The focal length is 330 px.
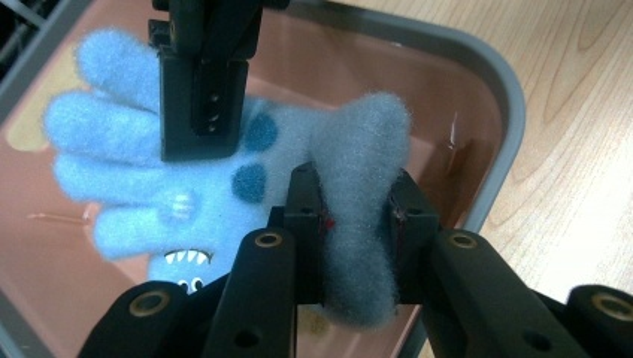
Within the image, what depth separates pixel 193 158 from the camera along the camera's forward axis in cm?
10.2

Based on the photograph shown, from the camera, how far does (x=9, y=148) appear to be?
0.207 meters

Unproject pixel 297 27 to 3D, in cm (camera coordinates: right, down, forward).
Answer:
(-0.9, -7.5, 15.9)

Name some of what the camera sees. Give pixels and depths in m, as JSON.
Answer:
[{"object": "pink tray", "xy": [479, 97], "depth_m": 0.121}]

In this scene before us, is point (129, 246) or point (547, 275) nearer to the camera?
point (129, 246)

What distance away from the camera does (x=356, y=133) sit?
0.087 m

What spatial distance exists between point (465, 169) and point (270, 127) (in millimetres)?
109

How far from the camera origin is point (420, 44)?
126mm

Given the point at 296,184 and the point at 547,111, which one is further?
the point at 547,111

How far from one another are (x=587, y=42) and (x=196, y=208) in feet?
0.747

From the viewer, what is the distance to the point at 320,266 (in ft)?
0.249

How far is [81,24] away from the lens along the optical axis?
212mm

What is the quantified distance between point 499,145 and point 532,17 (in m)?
0.152

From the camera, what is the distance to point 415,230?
0.071 metres

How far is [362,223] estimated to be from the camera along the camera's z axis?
7.9cm

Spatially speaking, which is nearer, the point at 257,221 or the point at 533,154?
the point at 257,221

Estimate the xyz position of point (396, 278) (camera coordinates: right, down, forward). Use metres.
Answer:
(0.019, 0.023, 0.075)

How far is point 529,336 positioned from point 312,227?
43 millimetres
